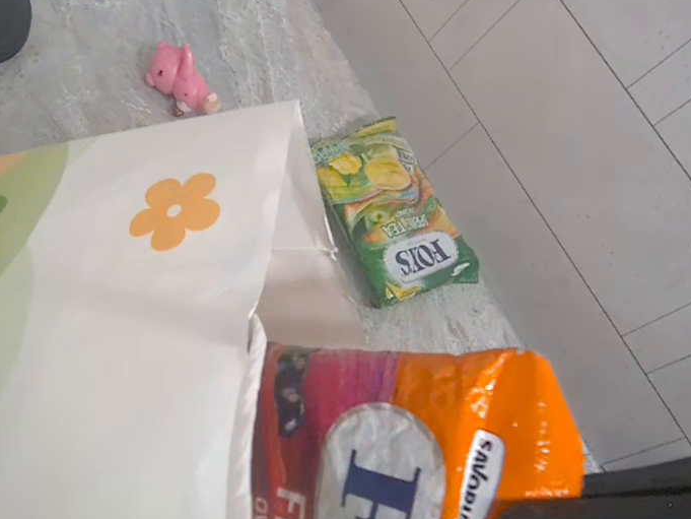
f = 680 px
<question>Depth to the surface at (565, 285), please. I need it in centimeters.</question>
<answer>roughly 70.2 centimeters</answer>
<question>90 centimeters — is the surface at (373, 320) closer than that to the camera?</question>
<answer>yes</answer>
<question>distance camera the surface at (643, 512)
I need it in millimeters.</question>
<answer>roughly 175 millimeters</answer>
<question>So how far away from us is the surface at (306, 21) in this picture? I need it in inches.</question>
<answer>roughly 28.2 inches</answer>
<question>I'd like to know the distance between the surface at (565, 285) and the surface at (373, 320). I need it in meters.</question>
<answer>roughly 0.225 meters</answer>
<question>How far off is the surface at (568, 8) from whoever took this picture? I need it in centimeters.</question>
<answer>roughly 64.3 centimeters</answer>
